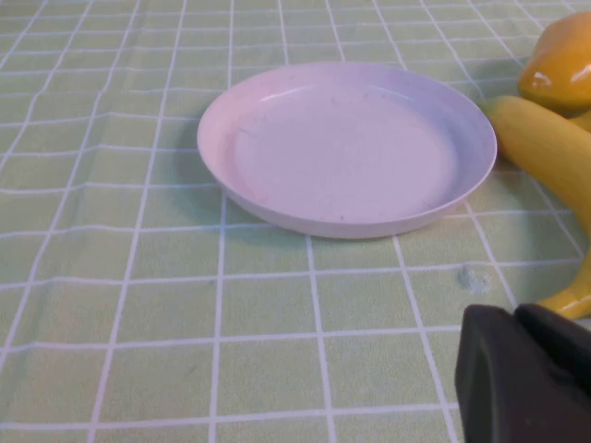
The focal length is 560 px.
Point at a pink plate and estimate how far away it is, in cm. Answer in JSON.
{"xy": [346, 149], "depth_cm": 37.3}
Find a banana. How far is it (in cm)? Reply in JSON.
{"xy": [545, 149], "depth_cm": 32.9}
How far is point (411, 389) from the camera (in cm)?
23.9
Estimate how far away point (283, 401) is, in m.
0.235
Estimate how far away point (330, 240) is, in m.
0.307
